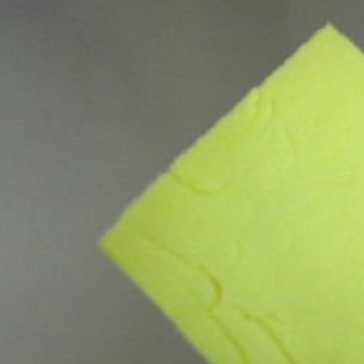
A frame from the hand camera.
Of the spot at pixel (81, 30) and the spot at pixel (10, 337), the lower depth value goes to the spot at pixel (81, 30).
Looking through the camera, the spot at pixel (9, 135) is about 0.286 m away.
The camera is separated from the spot at pixel (61, 73) by 0.276 m.
The spot at pixel (154, 343) lies at roughly 0.308 m from the camera.
The spot at pixel (9, 135) and the spot at pixel (81, 30) sit about 0.054 m from each other.
The range from the camera to the spot at pixel (88, 151) is 0.284 m.
